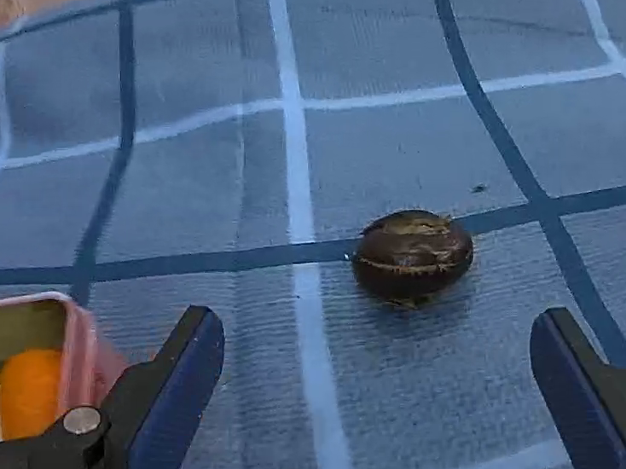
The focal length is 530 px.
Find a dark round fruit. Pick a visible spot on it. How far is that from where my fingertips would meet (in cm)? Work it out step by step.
Where the fingertips would meet: pixel (372, 314), depth ≈ 13.1 cm
Dark round fruit: pixel (408, 253), depth ≈ 17.9 cm
Ahead = object depth - fingertip depth = 17.9 - 13.1 = 4.8 cm
Right of the fingertips ≈ 1.3 cm
Down from the fingertips ≈ -0.9 cm
Straight-line distance = √(ahead² + right² + down²) = √(4.8² + 1.3² + (-0.9)²) = 5.1 cm
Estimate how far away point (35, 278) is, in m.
0.21
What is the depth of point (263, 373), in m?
0.17
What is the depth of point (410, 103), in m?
0.29
